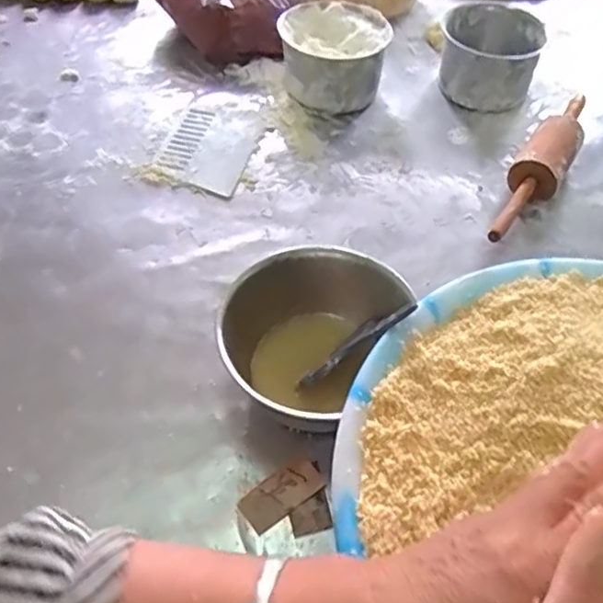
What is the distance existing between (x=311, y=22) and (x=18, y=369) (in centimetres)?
57.6

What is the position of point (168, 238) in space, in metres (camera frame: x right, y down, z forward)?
(-0.150, -0.072, 0.699)

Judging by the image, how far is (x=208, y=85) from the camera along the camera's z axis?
0.870 meters

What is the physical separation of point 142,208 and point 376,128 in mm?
329

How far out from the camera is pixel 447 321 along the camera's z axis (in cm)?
47.5

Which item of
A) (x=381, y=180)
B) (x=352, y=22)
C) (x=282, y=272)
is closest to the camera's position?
(x=282, y=272)

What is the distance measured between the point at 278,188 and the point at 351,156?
113 mm

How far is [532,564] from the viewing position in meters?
0.256

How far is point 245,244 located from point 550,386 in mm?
385

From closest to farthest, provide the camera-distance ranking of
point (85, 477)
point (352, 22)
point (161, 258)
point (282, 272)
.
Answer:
point (85, 477)
point (282, 272)
point (161, 258)
point (352, 22)

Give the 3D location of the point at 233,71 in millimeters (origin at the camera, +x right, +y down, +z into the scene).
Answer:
(-99, -340, 899)

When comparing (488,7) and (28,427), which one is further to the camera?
(488,7)

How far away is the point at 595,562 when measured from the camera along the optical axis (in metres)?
0.219

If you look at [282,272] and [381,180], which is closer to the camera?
[282,272]

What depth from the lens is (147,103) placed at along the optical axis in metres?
0.838

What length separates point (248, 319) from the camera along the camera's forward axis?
59.8 centimetres

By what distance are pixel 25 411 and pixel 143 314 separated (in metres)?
0.139

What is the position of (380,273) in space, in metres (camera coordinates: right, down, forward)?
(0.077, -0.027, 0.582)

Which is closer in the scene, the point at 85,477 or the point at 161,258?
the point at 85,477

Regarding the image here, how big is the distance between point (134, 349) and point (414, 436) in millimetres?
316

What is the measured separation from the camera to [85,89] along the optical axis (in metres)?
0.848

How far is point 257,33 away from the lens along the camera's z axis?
2.893 feet

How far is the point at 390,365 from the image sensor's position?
0.445 meters
